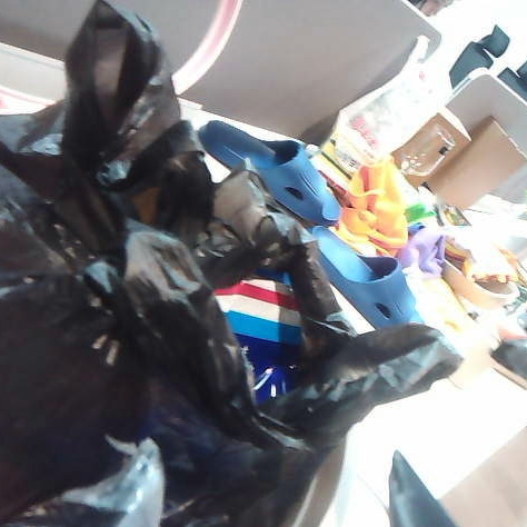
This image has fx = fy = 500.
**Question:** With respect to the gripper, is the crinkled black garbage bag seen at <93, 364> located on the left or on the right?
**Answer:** left

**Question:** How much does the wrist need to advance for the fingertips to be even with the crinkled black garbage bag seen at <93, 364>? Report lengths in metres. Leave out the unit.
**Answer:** 0.035

